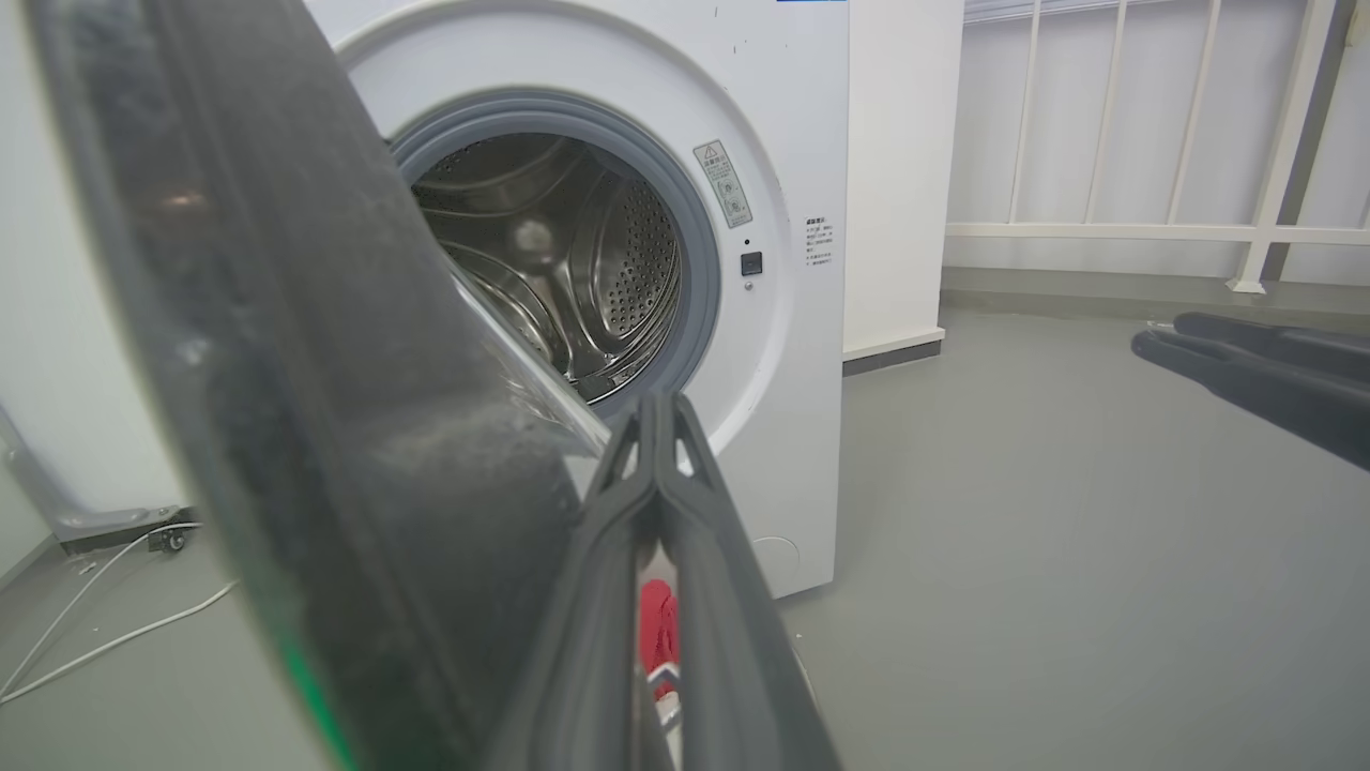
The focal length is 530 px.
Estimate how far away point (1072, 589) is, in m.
0.685
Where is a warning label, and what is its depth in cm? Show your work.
Location: (715, 164)
Edges: (706, 144), (743, 223)
Span in pixels = √((743 - 706)² + (223 - 144)²) = 87 px
Real span ≈ 7.9 cm
Depth = focal length × real span / span in pixels = 530 × 7.9 / 87 = 48.1 cm
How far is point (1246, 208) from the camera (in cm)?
135.5
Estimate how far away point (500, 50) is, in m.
0.399
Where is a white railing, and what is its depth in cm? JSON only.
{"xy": [1258, 233], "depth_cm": 134.2}
